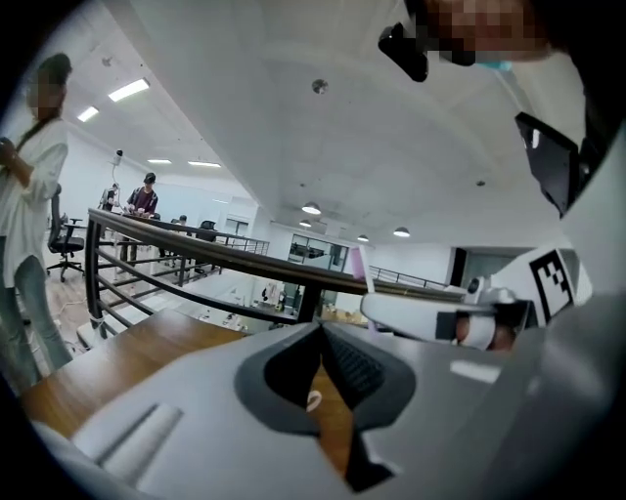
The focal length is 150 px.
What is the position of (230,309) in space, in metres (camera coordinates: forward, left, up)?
(0.515, 0.332, -0.236)

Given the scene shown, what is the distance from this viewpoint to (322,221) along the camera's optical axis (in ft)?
19.420

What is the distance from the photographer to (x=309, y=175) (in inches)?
151.74

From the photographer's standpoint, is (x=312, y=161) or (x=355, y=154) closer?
(x=355, y=154)

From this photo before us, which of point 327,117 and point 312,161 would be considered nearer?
point 327,117

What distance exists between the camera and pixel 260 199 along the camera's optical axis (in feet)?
12.351

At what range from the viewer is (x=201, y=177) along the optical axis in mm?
3788

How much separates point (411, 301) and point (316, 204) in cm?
375.8

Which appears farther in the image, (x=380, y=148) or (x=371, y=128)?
(x=380, y=148)

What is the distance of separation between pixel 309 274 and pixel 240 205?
16.241 feet

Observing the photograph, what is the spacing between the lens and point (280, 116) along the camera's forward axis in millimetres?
2242

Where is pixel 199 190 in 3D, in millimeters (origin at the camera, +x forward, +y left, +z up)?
(3797, 3656, 1870)

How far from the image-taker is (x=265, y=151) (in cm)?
265.9

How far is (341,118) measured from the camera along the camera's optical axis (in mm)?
2110

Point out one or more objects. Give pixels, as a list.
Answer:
- toothbrush (362, 267)

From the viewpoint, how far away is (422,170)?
105.51 inches

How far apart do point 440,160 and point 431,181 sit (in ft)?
2.220

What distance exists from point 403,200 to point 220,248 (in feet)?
15.524
